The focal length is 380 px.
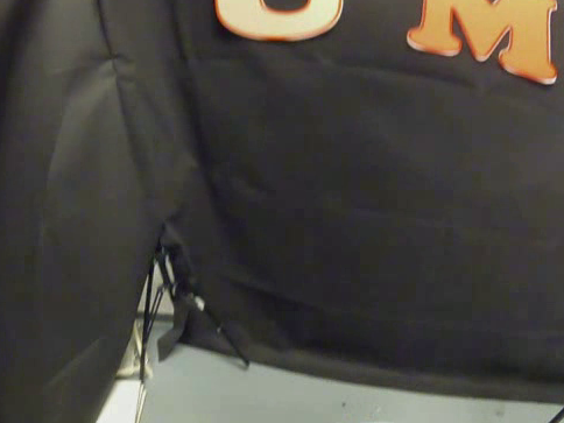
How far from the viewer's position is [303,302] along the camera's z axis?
3.002ft

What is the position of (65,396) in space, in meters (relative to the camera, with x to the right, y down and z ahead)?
(-0.479, 0.447, 0.624)

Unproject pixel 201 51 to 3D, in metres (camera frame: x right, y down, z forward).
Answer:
(-0.172, -0.426, 0.776)

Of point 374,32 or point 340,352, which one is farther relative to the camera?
point 340,352

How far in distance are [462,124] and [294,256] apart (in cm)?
52.5

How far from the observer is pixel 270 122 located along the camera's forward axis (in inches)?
31.75

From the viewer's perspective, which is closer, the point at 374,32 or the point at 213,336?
the point at 374,32

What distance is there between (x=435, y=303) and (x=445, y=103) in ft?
1.778

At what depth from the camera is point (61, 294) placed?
0.681 m

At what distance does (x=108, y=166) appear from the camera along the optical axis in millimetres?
806

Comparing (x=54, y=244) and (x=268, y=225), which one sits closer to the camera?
(x=54, y=244)

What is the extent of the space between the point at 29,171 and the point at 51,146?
0.086m

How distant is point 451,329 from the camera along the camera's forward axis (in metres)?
0.877

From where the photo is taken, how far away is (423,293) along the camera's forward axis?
2.806 feet

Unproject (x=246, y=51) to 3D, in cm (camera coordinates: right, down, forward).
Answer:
(-6.7, -40.2, 74.8)

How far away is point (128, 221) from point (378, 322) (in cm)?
69.2

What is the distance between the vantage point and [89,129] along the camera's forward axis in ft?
2.496

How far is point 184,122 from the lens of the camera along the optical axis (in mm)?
872

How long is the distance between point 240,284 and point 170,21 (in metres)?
0.779

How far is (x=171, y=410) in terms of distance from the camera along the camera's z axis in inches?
27.98

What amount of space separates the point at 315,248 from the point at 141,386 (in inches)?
22.14
